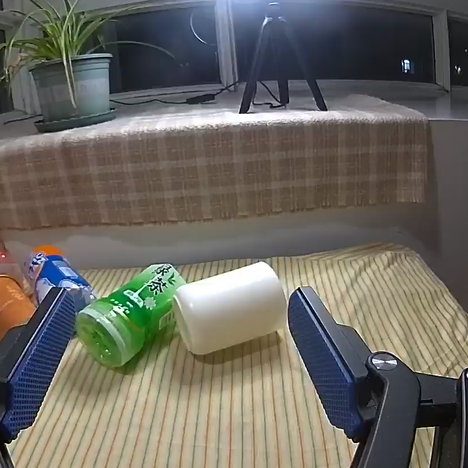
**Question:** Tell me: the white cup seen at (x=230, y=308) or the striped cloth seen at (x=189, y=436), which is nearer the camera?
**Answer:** the striped cloth

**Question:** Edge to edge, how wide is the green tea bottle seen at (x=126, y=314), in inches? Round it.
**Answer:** 2 inches

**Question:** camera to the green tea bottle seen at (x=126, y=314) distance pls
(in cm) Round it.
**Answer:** 30 centimetres

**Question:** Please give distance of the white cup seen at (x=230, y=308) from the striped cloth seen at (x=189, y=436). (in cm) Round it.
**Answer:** 12 centimetres

